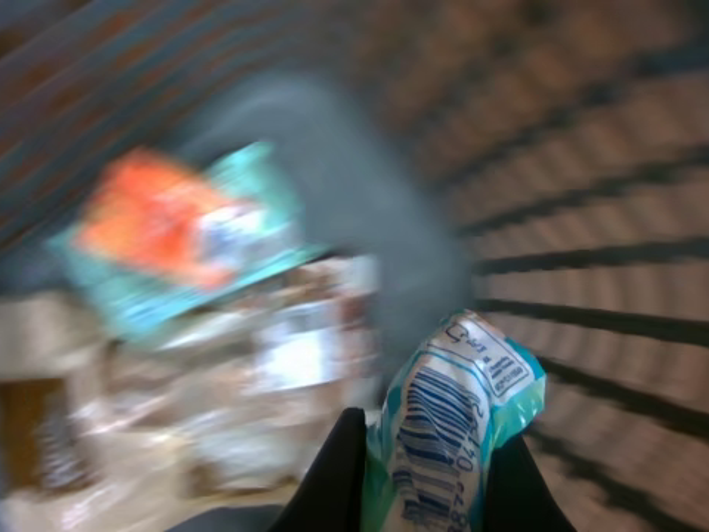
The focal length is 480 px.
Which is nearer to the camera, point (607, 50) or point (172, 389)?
point (607, 50)

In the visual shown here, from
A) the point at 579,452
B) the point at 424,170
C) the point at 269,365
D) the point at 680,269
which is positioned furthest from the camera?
the point at 269,365

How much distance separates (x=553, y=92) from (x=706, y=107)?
0.178 feet

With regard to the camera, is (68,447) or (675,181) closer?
(675,181)

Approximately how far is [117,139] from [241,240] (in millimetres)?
83

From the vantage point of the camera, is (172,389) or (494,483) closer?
(494,483)

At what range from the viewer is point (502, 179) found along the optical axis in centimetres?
23.0

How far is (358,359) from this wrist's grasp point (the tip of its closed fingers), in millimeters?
235

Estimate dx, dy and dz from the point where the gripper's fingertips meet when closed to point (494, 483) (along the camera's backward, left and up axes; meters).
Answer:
(0.035, -0.009, 0.006)

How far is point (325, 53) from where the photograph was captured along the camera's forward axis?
0.890 ft

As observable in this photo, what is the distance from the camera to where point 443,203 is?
11.74 inches

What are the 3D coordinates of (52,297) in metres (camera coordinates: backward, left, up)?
(-0.306, 0.181, -0.019)

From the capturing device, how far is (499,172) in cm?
22.8

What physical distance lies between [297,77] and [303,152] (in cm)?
4.8

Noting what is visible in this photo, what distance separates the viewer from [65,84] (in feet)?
0.65

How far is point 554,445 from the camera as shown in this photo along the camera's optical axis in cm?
21.5

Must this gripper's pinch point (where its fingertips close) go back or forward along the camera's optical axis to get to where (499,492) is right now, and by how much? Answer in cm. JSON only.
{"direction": "back", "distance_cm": 3.7}

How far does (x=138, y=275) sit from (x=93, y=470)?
0.384ft

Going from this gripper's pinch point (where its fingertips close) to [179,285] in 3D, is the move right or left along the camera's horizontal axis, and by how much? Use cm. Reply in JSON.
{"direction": "left", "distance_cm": 10.9}

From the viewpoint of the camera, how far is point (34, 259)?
0.30 meters

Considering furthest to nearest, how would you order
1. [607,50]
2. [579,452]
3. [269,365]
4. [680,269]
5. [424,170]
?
[269,365] → [424,170] → [579,452] → [680,269] → [607,50]

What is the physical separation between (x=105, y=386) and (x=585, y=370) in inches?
10.58

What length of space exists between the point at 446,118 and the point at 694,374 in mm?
155

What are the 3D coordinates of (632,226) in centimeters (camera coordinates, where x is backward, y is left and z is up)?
(-17.8, -10.9, 1.5)

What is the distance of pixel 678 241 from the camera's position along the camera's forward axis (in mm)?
163

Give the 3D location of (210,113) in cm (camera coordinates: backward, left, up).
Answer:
(-30.0, 8.6, 9.3)

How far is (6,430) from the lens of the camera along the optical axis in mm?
293
